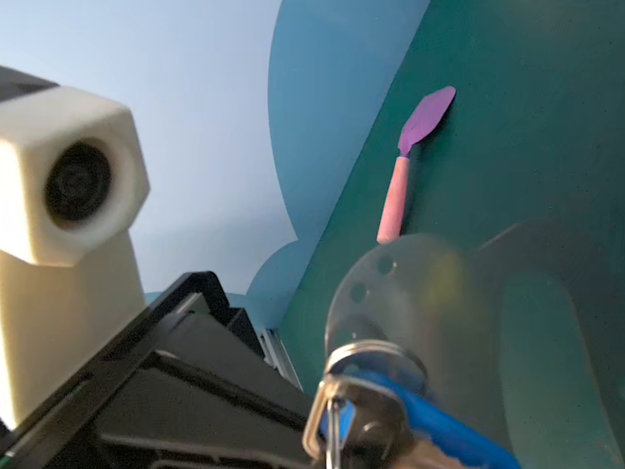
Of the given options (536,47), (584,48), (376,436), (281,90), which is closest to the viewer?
(376,436)

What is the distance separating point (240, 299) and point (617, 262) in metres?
0.577

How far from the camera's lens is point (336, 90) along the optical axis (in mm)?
693

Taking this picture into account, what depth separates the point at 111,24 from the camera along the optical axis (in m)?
0.584

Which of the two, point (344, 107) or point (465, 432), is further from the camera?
point (344, 107)

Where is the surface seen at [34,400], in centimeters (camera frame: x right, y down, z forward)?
(-7.2, 4.0, 11.3)

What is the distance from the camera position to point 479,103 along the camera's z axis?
0.458 meters

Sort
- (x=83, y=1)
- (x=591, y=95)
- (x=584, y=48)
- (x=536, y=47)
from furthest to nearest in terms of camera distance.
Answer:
(x=83, y=1)
(x=536, y=47)
(x=584, y=48)
(x=591, y=95)

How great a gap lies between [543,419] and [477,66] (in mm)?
367

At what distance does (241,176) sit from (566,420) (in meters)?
0.544

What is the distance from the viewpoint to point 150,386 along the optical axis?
11.6cm

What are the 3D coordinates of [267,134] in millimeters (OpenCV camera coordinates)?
(-70, -151, 682)

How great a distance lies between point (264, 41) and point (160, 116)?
0.187 meters

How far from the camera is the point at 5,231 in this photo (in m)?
0.090

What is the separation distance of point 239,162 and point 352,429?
2.033 ft

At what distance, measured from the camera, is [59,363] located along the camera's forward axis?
0.118 metres

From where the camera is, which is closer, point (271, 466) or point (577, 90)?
point (271, 466)

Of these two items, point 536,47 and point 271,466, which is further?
point 536,47

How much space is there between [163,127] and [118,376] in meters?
0.575

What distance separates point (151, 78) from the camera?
2.019 feet

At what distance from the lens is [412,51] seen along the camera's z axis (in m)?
0.648

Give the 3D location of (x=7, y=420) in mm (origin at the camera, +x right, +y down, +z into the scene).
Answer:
(-78, 45, 113)

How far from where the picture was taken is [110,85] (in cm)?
60.2
